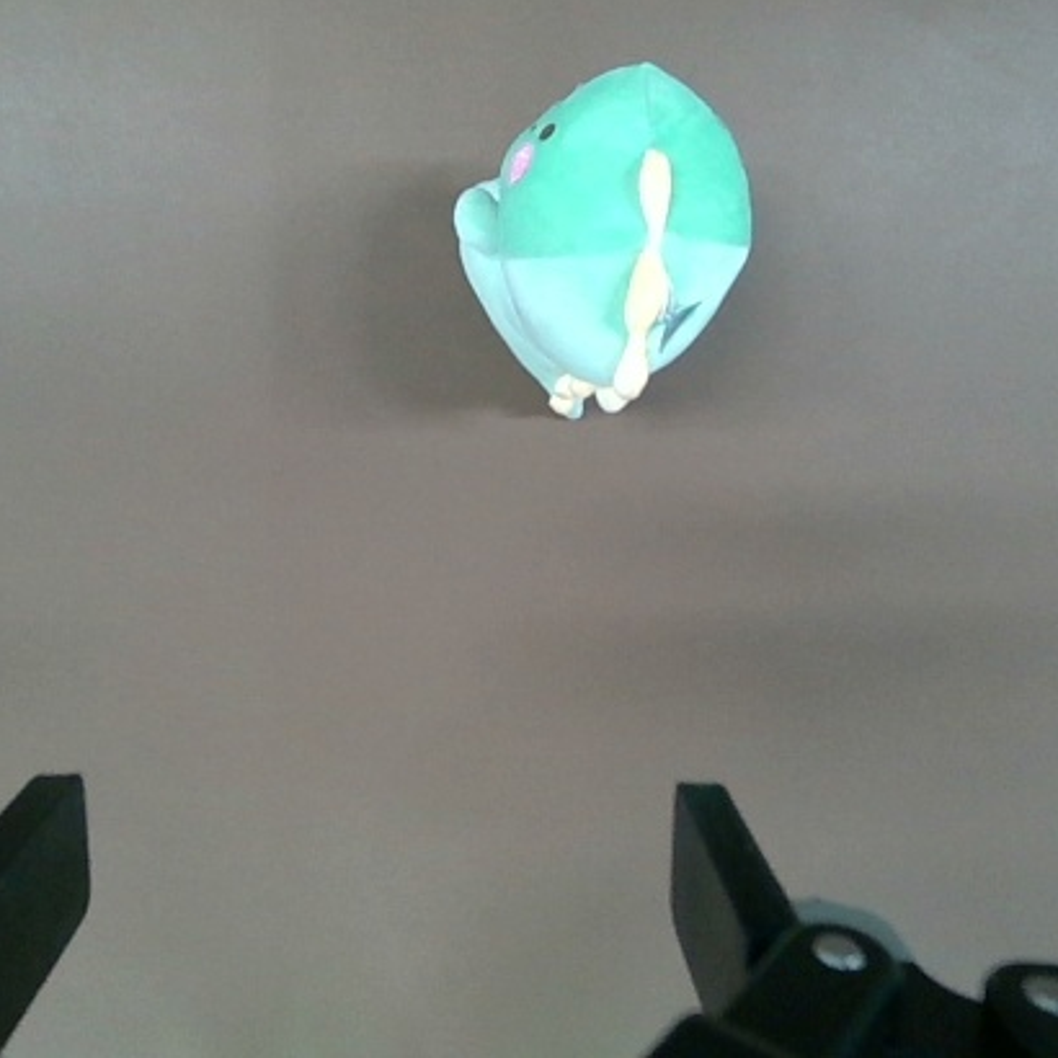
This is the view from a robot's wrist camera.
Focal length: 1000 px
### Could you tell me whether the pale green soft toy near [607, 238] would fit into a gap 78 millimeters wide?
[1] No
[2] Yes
[1]

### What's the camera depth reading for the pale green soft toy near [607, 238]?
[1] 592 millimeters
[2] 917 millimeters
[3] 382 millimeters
[3]

